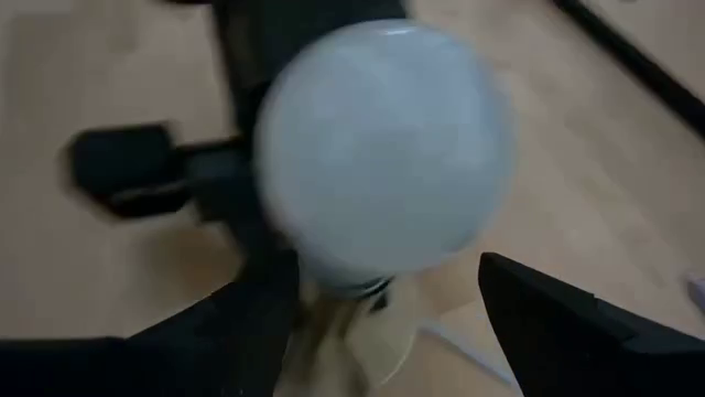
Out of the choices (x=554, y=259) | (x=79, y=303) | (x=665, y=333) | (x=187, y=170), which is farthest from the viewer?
(x=554, y=259)

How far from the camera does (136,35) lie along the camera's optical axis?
288 mm

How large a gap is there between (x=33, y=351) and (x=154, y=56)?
30.3 centimetres

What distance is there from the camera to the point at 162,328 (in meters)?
0.061

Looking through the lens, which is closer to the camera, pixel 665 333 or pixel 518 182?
pixel 665 333

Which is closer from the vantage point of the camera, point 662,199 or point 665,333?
point 665,333

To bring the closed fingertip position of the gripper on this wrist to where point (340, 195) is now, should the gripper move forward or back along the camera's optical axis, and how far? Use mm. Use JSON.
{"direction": "back", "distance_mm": 33}

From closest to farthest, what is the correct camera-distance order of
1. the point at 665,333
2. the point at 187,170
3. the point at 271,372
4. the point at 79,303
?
the point at 665,333, the point at 271,372, the point at 187,170, the point at 79,303

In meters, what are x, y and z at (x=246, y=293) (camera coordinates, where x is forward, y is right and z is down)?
(0.075, -0.022, 0.019)

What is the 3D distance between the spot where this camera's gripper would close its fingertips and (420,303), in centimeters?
11.4

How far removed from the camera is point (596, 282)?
0.793ft

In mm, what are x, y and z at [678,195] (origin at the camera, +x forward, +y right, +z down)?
(307, 281, -4)

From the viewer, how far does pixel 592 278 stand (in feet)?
0.798

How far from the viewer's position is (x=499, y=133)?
8.2cm

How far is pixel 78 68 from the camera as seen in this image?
0.848 feet

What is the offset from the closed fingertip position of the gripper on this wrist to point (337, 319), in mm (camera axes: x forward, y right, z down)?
(68, -18, 40)

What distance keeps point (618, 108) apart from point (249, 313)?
1.423 ft

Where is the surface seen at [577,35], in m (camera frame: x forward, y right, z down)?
(0.439, 0.277, -0.203)

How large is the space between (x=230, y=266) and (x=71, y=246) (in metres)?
0.084

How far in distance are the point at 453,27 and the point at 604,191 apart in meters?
0.228

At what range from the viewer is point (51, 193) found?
8.05 inches

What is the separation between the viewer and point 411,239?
8.1cm

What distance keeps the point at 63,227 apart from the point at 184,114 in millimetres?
104

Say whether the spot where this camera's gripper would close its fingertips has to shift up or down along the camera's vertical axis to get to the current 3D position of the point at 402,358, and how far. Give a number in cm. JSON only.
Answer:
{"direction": "down", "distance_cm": 6.7}

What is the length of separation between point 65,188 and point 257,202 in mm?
136

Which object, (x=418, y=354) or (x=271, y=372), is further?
(x=418, y=354)

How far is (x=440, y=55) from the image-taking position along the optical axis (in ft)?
0.258
